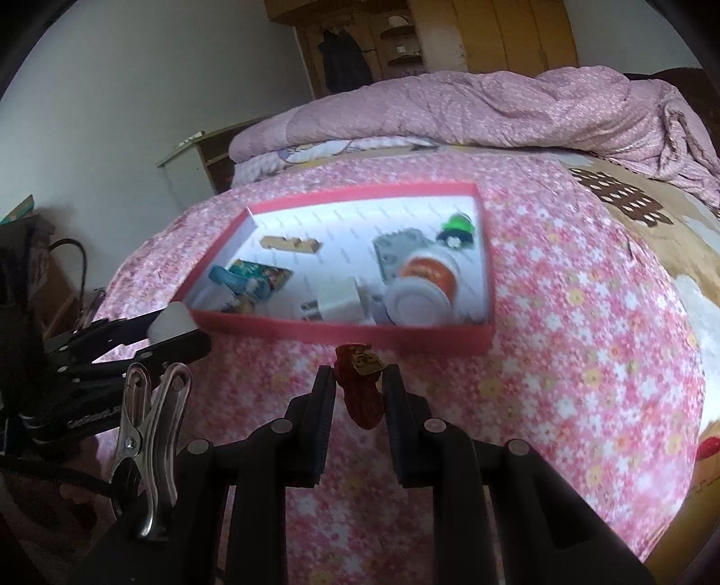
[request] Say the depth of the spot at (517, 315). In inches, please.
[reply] 6.7 inches
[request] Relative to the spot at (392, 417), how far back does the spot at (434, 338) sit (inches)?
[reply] 2.7 inches
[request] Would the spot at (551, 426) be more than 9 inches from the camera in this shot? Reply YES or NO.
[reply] NO
